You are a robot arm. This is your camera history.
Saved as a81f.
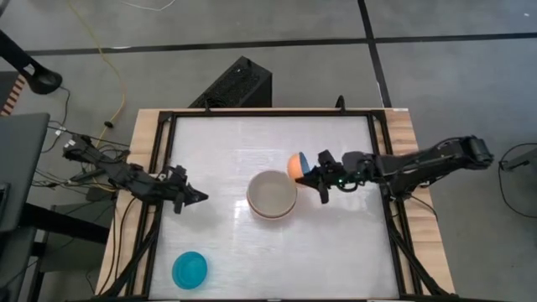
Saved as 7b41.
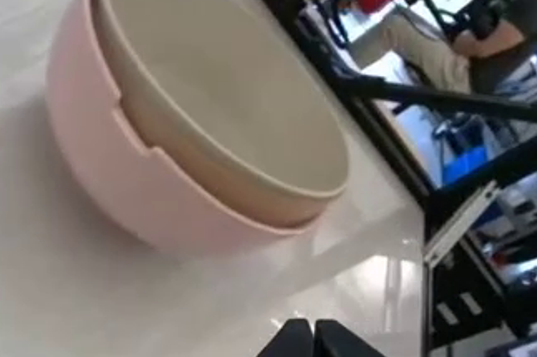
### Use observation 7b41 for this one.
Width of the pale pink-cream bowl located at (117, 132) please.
155 millimetres

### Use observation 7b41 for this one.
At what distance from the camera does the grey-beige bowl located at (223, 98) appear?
366 millimetres

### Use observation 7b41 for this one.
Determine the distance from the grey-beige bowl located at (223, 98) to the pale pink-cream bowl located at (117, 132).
150 millimetres

